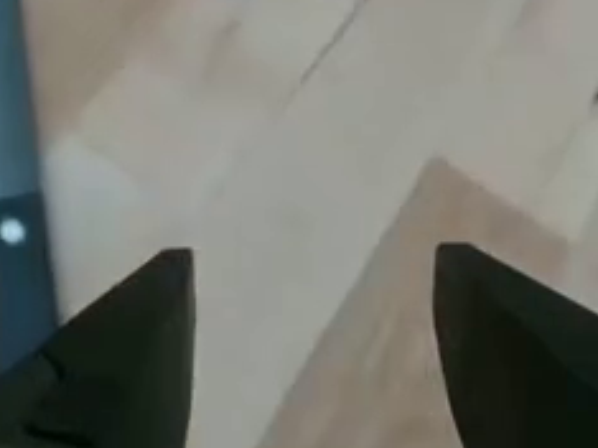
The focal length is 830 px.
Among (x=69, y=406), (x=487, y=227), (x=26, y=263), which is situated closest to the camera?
(x=69, y=406)

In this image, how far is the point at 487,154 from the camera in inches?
9.94

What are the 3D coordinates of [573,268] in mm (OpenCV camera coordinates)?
(79, 12, 246)

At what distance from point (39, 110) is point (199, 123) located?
4.5cm

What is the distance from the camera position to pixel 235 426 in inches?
8.31

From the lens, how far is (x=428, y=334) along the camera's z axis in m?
0.230

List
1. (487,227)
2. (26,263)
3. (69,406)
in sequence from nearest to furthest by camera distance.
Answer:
(69,406), (26,263), (487,227)

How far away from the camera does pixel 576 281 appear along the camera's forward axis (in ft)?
0.804

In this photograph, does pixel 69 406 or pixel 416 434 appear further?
pixel 416 434

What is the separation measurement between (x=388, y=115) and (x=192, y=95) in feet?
0.195

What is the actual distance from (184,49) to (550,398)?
0.187 metres

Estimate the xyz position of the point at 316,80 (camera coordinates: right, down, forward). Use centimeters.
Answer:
(0.5, -4.4, 24.8)

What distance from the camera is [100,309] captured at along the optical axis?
0.277 feet

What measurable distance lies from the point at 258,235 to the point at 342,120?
0.045 m

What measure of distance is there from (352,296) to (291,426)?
3.8 cm

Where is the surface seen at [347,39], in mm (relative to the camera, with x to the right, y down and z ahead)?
(15, -58, 255)

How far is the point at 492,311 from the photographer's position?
0.088m

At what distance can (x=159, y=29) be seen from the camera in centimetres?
24.2

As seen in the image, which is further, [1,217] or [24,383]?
[1,217]

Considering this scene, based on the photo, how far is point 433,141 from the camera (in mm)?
250

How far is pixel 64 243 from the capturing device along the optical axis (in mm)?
216

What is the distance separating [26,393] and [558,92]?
0.232m

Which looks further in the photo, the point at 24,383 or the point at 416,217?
the point at 416,217
